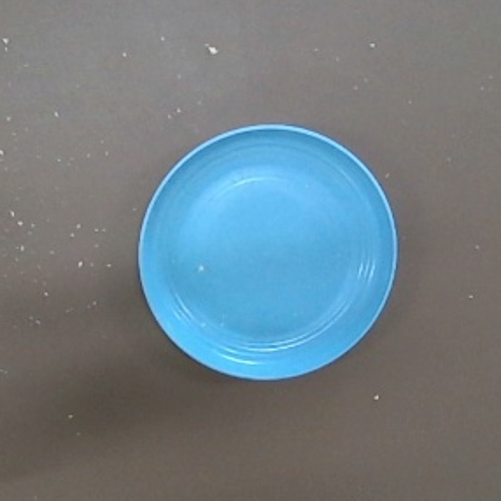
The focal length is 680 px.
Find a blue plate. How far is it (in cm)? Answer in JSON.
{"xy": [268, 232], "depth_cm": 53.2}
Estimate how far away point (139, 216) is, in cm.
53.2
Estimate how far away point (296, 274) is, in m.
0.54
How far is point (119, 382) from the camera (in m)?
0.56
